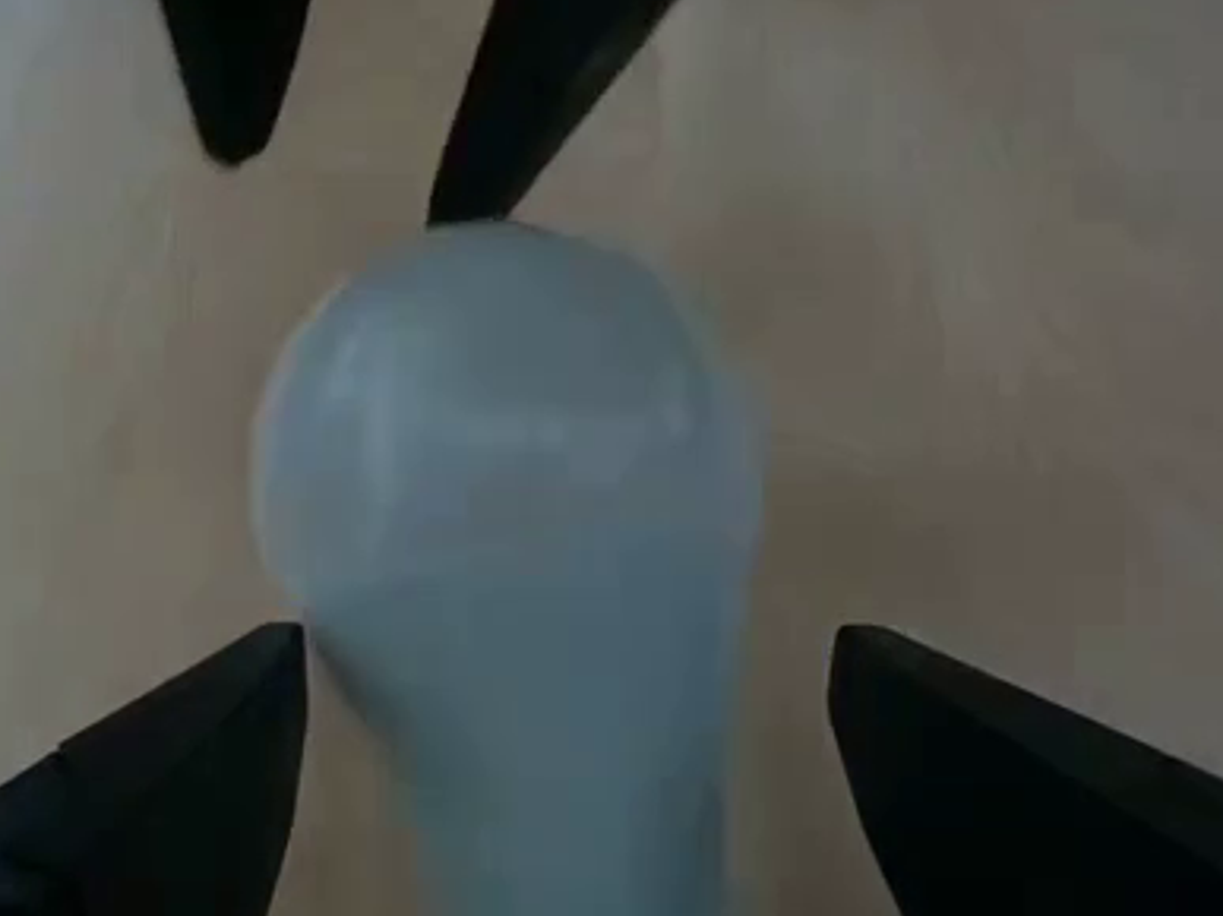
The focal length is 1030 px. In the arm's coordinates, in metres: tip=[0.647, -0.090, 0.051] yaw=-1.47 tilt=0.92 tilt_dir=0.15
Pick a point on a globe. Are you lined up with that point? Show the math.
Globe: at (500, 554)
Going straight down, the gripper lands at: (569, 672)
Error right in the picture ≈ -0.007 m
Error up in the picture ≈ 0.010 m
Picture right, in the arm's axes = (cos(yaw), sin(yaw)) = (cos(-1.47), sin(-1.47)) = (0.101, -0.995)
Picture up, in the arm's axes = (-sin(yaw), cos(yaw)) = (0.995, 0.101)
Move = error right × picture right + error up × picture up = -0.007 × (0.101, -0.995) + 0.010 × (0.995, 0.101) = (0.009, 0.008) m
Target = tip + move = (0.647, -0.090) + (0.009, 0.008) = (0.656, -0.082) m
Length of the move = √(0.009² + 0.008²) = 0.012 m
Lined up (within 0.02 m)? 0.012 < 0.02, so yes
